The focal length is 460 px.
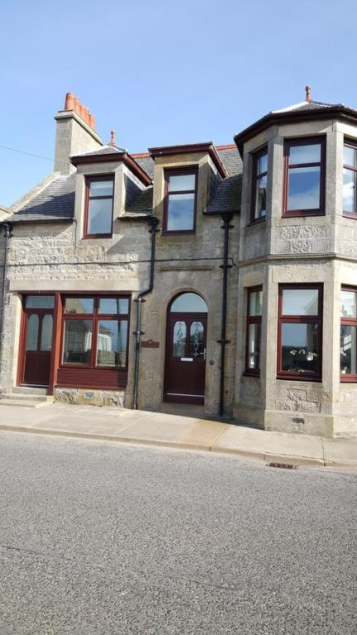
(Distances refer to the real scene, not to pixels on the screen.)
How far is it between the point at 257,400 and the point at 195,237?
4476mm

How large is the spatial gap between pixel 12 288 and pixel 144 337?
4305 millimetres

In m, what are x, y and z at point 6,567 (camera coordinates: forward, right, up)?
(3.63, -1.35, -1.96)

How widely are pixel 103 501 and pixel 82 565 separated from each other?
155cm

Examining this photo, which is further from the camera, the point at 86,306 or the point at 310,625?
the point at 86,306

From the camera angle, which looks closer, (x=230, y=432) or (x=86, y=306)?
(x=230, y=432)

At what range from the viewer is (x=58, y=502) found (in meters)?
5.16

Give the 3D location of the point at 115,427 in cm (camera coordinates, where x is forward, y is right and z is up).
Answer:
(977, -134, -234)

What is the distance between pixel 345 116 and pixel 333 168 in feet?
4.00

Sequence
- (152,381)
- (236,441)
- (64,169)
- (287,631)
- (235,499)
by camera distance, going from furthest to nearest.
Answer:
(64,169) > (152,381) > (236,441) > (235,499) > (287,631)

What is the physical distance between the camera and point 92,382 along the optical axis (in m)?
12.6

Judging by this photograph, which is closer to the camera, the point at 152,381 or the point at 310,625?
the point at 310,625

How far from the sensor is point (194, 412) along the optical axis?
11.7 meters

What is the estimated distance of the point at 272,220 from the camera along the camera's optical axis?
10508 mm

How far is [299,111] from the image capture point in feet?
33.7

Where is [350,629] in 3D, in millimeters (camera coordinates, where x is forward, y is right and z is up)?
(3008, 1123, -2033)

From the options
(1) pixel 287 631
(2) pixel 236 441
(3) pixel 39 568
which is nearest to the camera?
(1) pixel 287 631

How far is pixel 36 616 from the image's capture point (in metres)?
3.01

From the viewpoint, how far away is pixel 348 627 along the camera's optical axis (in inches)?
119

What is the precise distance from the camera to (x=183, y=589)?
133 inches

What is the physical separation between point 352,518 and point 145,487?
8.07 ft

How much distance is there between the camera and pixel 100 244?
42.0 feet

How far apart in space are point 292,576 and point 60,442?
5.84m
